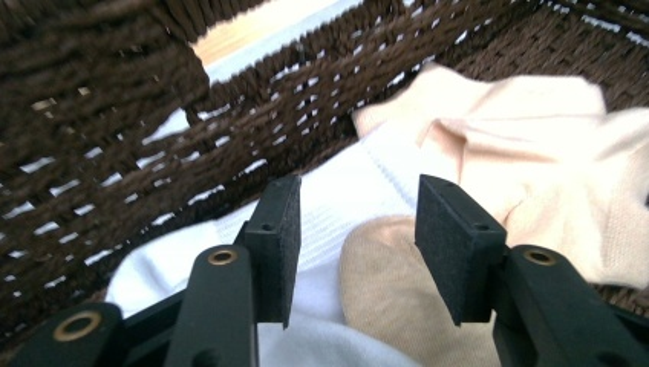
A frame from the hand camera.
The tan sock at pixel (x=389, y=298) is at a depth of 4.3 in.
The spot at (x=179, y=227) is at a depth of 6.2 in.
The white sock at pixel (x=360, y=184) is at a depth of 6.2 in.
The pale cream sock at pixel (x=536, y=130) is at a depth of 5.8 in.
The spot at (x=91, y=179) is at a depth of 4.6 in.
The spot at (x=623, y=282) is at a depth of 5.0 in.
